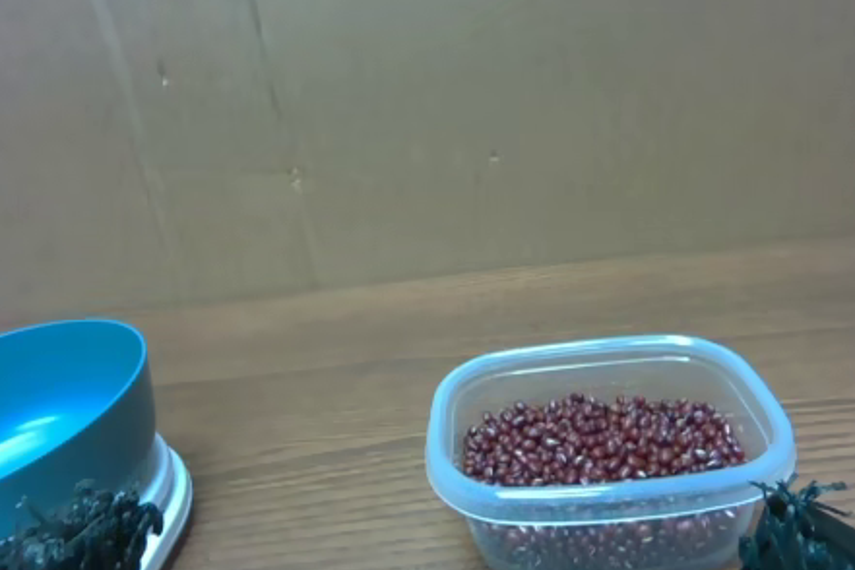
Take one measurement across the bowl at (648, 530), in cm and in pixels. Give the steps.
Physical size ≈ 14.9 cm
Edge pixels: (429, 479), (794, 444)
Size in the image = sqrt((794 - 429)^2 + (479 - 444)^2) = 367 px
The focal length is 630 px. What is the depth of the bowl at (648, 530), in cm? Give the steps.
Depth = focal length * physical size / size in the image = 630 * 14.9 / 367 = 25.6 cm
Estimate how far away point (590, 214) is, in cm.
60.7
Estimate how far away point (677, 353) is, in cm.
33.0
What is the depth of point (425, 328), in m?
0.54
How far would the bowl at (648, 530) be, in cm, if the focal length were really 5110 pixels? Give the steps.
Depth = focal length * physical size / size in the image = 5110 * 14.9 / 367 = 207.5 cm
